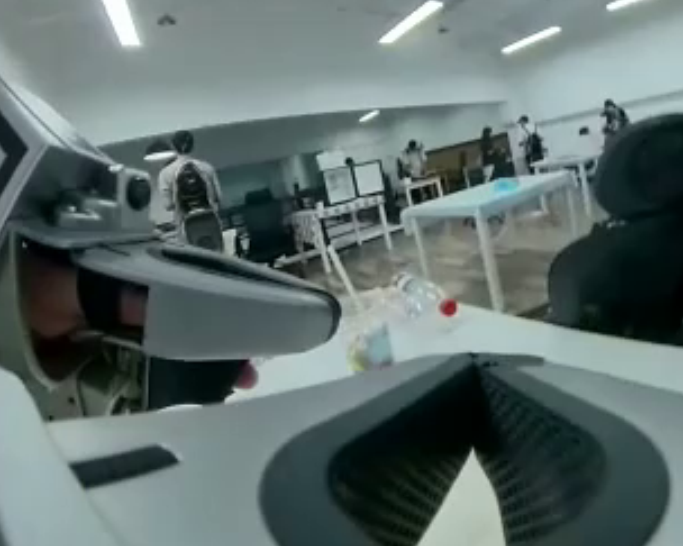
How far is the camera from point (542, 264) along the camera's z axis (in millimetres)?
2558

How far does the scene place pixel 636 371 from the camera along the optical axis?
31.2cm

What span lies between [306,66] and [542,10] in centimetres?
376.4

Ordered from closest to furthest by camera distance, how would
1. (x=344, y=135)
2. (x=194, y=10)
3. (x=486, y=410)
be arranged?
(x=486, y=410), (x=194, y=10), (x=344, y=135)

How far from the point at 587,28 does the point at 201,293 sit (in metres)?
6.065

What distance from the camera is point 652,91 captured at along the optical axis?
9.670 ft

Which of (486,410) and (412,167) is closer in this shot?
(486,410)

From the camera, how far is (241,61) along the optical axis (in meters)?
3.784

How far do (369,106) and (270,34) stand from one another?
164.3 centimetres

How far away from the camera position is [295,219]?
4.147 meters

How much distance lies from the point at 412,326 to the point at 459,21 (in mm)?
5251

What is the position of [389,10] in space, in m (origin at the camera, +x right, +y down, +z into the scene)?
(0.395, -3.518, 3.739)

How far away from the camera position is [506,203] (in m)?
1.883

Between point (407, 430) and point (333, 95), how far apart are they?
15.817 ft

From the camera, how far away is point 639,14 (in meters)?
2.557

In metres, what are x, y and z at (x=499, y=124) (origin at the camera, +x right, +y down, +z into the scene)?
(2.472, -2.375, 4.676)

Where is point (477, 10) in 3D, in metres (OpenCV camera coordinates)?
(1.698, -3.763, 3.615)

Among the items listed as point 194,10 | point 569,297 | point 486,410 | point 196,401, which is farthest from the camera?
point 194,10

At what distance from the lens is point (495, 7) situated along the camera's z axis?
3.524 meters

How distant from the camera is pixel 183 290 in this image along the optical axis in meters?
0.133

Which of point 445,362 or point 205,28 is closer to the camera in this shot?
point 445,362

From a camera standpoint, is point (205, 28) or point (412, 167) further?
point (412, 167)

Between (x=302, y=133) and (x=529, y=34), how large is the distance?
402.7 centimetres
